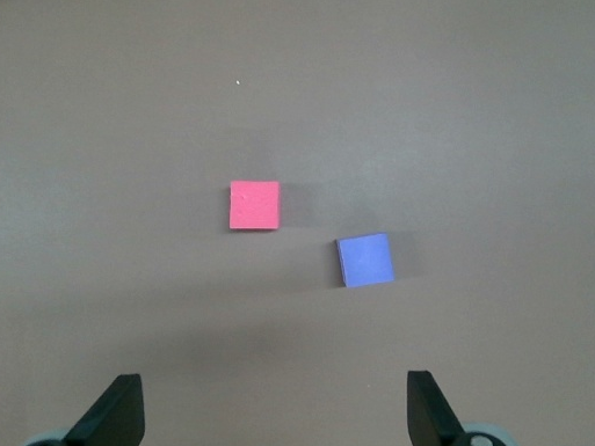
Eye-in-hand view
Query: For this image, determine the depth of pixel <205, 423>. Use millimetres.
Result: 618 mm from the camera.
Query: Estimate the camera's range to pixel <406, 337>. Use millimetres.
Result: About 612 mm from the camera.
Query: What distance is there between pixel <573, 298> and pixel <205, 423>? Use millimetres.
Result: I'd say 533 mm.
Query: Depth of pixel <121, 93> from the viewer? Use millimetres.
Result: About 616 mm.
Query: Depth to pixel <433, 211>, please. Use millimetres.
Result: Roughly 610 mm.
